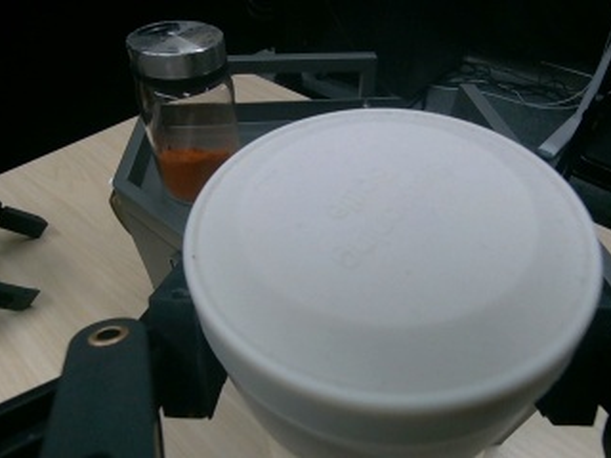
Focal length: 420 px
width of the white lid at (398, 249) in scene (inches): 2.8
